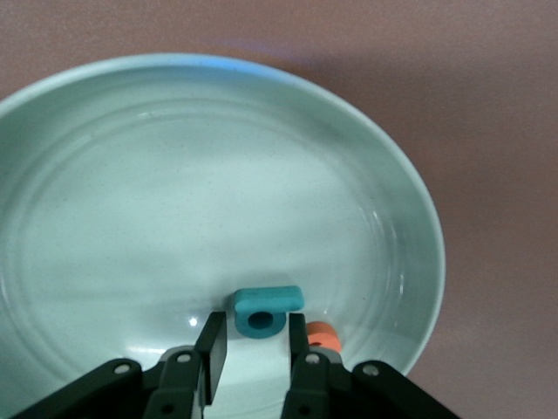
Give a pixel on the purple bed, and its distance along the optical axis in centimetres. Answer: not in this picture
